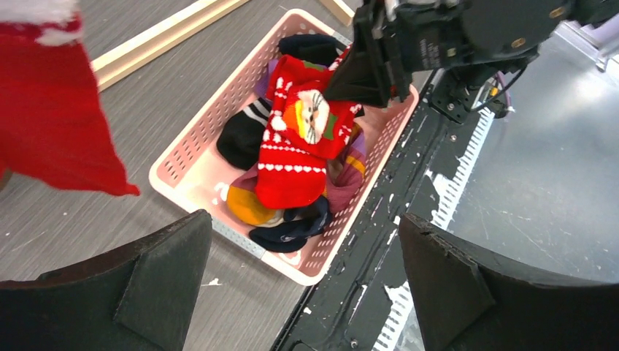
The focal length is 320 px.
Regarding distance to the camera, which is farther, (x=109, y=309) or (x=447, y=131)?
(x=447, y=131)

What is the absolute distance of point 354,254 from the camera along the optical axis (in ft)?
1.40

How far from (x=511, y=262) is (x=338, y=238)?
0.865ft

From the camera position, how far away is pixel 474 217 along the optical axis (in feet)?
1.59

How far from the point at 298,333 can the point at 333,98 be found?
282mm

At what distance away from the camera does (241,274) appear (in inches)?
15.26

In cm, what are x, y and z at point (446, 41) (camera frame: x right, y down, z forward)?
(11.2, -11.1, 25.6)

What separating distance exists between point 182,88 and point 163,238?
0.38 m

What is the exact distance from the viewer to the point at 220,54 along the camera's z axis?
0.46 metres

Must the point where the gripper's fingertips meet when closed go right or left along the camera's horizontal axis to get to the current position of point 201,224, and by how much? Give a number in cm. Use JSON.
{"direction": "left", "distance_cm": 4.3}

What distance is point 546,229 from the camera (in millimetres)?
512

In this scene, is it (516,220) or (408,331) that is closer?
(408,331)

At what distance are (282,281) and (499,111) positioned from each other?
1.567 ft

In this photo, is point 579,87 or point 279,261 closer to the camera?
point 279,261

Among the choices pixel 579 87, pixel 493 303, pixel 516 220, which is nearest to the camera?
pixel 493 303

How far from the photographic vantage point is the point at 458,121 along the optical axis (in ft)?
1.72

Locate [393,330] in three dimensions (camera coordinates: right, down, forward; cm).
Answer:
(11.0, 19.9, 41.0)

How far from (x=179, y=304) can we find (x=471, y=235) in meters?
0.47

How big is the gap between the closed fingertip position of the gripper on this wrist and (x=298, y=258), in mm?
268

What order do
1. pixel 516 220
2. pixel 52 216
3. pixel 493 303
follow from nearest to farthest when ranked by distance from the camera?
pixel 493 303
pixel 52 216
pixel 516 220

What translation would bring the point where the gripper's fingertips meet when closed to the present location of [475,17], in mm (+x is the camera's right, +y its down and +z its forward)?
(109, -120, 50)

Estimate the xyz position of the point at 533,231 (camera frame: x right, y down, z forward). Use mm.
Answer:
(364, 87, 506)

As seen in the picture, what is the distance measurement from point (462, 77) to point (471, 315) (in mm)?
545

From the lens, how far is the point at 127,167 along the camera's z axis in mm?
391

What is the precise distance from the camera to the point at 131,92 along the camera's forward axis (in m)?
0.42

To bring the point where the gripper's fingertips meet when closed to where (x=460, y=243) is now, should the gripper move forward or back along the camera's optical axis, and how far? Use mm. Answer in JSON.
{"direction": "back", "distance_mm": 50}

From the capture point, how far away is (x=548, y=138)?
1.876ft
